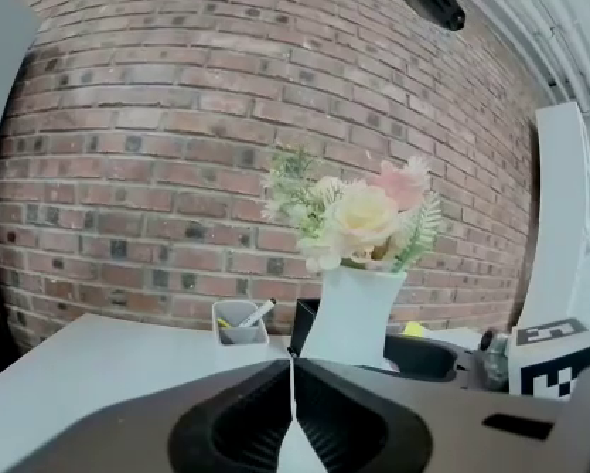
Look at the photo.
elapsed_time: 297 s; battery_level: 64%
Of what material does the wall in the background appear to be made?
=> Brick
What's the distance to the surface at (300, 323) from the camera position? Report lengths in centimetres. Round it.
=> ~40 cm
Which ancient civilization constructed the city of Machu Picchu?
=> Machu Picchu was constructed by the Inca civilization.
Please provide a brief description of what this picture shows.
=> The picture shows a white vase of pale flowers and a small holder with pens on a white table in front of a brick wall, with a dark gripper in the foreground.
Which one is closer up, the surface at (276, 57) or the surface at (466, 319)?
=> the surface at (276, 57)
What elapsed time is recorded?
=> 297 s
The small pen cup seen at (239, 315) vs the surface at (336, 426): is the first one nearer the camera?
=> no
